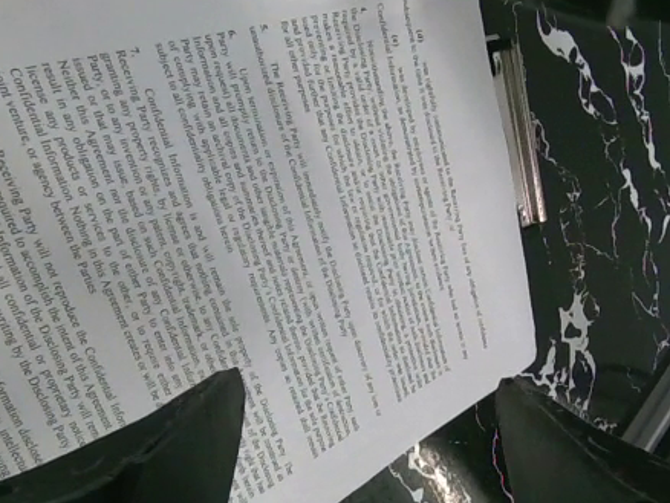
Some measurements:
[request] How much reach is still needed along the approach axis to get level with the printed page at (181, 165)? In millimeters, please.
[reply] 82
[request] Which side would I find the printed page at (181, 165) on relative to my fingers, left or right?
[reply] left
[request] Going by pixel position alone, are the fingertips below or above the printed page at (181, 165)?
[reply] below
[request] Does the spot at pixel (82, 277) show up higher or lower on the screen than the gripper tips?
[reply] higher
